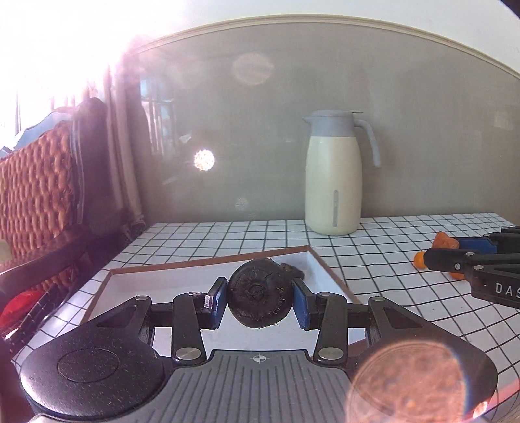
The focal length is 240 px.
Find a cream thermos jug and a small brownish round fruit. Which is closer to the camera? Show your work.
Cream thermos jug: pixel (333, 172), depth: about 48.0 cm
Small brownish round fruit: pixel (260, 293), depth: about 12.8 cm
Depths: 12.8 < 48.0
Closer: small brownish round fruit
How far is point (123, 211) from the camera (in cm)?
62.9
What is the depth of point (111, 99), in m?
0.546
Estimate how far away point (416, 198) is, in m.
0.606
